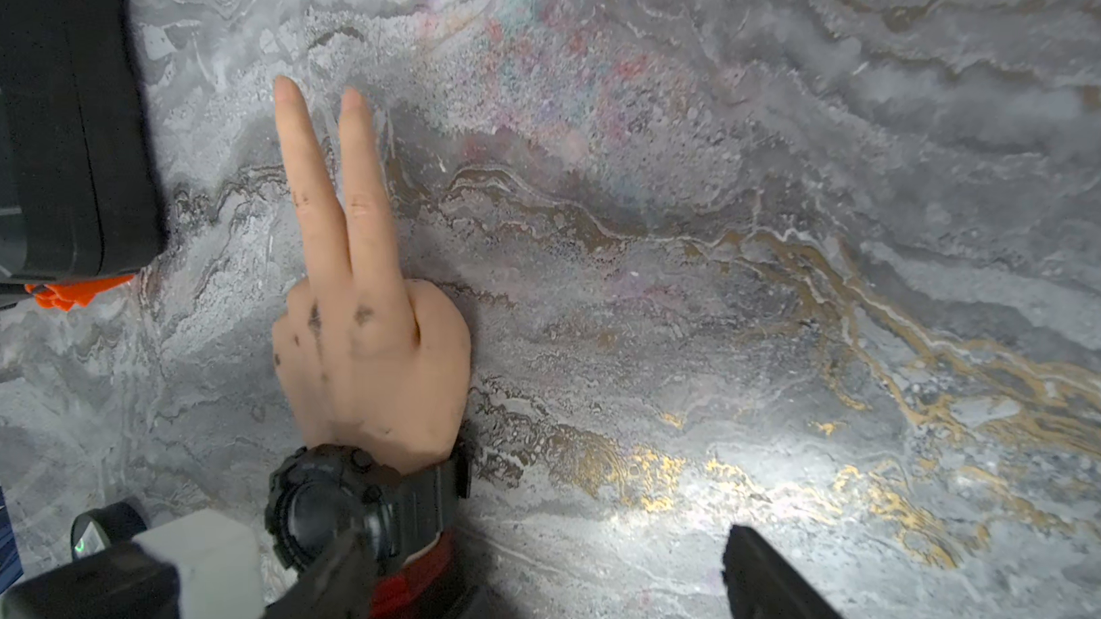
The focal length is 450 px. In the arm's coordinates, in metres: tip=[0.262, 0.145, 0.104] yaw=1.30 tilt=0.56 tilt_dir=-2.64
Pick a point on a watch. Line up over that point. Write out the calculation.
Watch: pixel (331, 490)
Going straight down, the gripper lands at: (654, 413)
Error right in the image ≈ -0.112 m
Error up in the image ≈ -0.026 m
Image right, in the arm's axes = (cos(yaw), sin(yaw)) = (cos(1.30), sin(1.30)) = (0.267, 0.964)
Image up, in the arm's axes = (-sin(yaw), cos(yaw)) = (-0.964, 0.267)
Move = error right × image right + error up × image up = -0.112 × (0.267, 0.964) + (-0.026) × (-0.964, 0.267) = (-0.005, -0.115) m
Goal = tip + move = (0.262, 0.145) + (-0.005, -0.115) = (0.257, 0.030) m
Length of the move = √((-0.005)² + (-0.115)²) = 0.115 m
Lined up before the move (within 0.02 m)? 0.115 ≥ 0.02, so no
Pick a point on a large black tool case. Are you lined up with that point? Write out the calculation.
Large black tool case: pixel (38, 182)
Going straight down, the gripper lands at: (654, 413)
Error right in the image ≈ -0.333 m
Error up in the image ≈ 0.096 m
Image right, in the arm's axes = (cos(yaw), sin(yaw)) = (cos(1.30), sin(1.30)) = (0.267, 0.964)
Image up, in the arm's axes = (-sin(yaw), cos(yaw)) = (-0.964, 0.267)
Move = error right × image right + error up × image up = -0.333 × (0.267, 0.964) + 0.096 × (-0.964, 0.267) = (-0.181, -0.295) m
Goal = tip + move = (0.262, 0.145) + (-0.181, -0.295) = (0.081, -0.150) m
Length of the move = √((-0.181)² + (-0.295)²) = 0.346 m
Lined up (within 0.02 m)? 0.346 ≥ 0.02, so no
